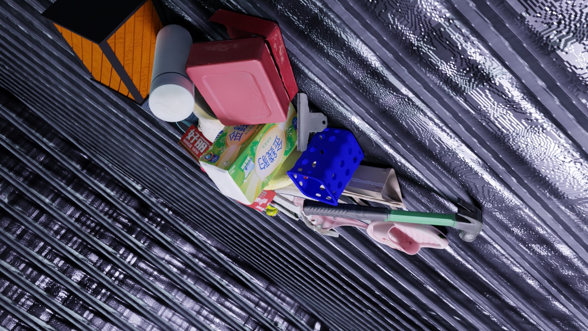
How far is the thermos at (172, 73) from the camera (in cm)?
69.8
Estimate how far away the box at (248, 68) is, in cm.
67.2
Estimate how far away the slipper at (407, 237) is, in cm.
93.8
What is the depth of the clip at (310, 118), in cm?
74.5
